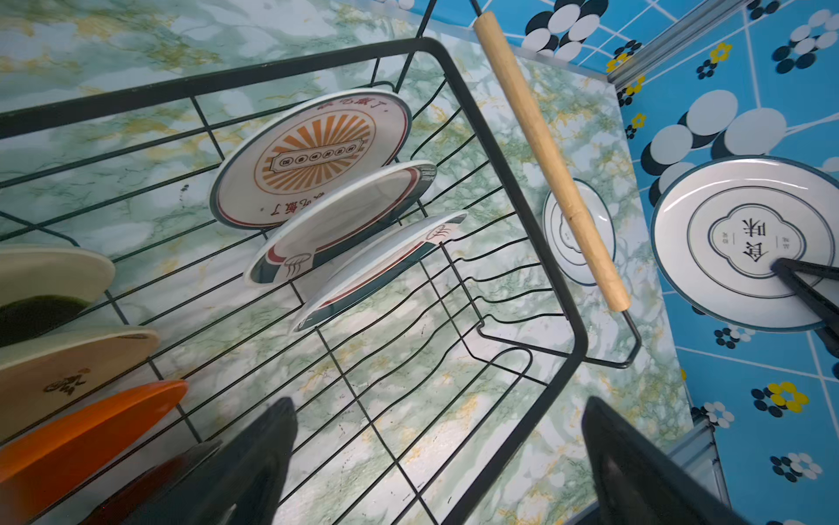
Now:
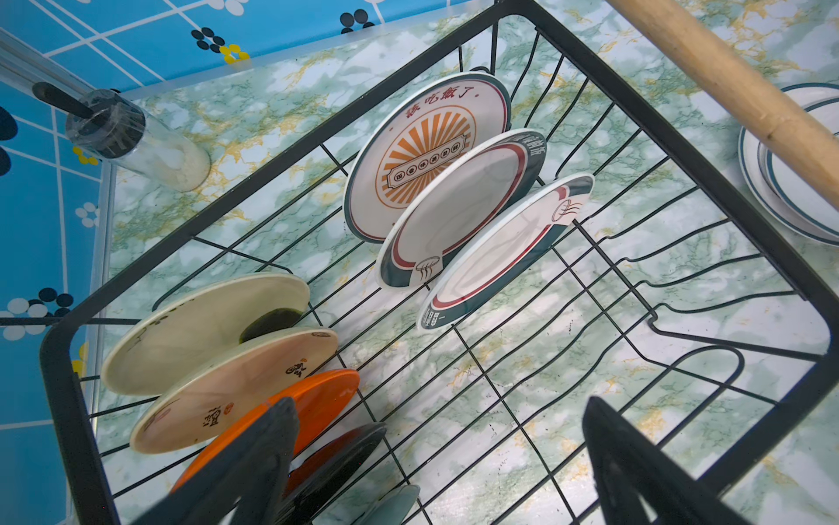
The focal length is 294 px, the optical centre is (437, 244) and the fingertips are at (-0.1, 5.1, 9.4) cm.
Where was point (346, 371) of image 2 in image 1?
[168, 386]
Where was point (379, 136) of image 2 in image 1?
[286, 120]
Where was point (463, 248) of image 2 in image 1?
[348, 254]
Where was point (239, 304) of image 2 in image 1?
out of view
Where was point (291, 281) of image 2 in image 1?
[84, 260]
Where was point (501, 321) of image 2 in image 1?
[367, 325]
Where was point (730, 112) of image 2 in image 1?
[555, 196]
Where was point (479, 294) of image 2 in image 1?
[347, 297]
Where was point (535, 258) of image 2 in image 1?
[404, 268]
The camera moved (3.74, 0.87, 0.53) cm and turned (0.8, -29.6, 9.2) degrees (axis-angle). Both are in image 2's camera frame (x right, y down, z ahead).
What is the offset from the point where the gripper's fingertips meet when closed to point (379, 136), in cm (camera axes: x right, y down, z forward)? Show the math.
Same point in image 1: (286, 120)
Lens distortion: small
Without the rotation = (286, 120) rotated by (-0.8, 29.6, -9.2) degrees = (434, 151)
Disparity in x = 434 - 379 = 55 px
Pixels from centre = 434 - 437 = -3 px
Depth = (focal length * move right - pixels from centre * move ahead) / disparity = (294 * 3.74 - (-3) * 0.53) / 55 = (1099.56 - (-1.59)) / 55 = 1101.15 / 55 = 20.0 cm
Right of the camera ≈ -4.0 cm
Down from the camera ≈ -6.9 cm
From the fingertips = (right, down, depth) - fingertips = (-4.0, -6.9, 20.0) - (-0.1, 5.1, 9.4) = (-3.9, -12.0, 10.6) cm
Between the fingers? no
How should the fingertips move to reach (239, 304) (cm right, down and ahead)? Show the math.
Same point in image 1: out of view, so can't triangulate
Estimated depth ≈ 25.9 cm
Right of the camera ≈ -17.6 cm
Down from the camera ≈ 5.0 cm
From the fingertips = (right, down, depth) - fingertips = (-17.6, 5.0, 25.9) - (-0.1, 5.1, 9.4) = (-17.5, -0.1, 16.5) cm
Between the fingers? no
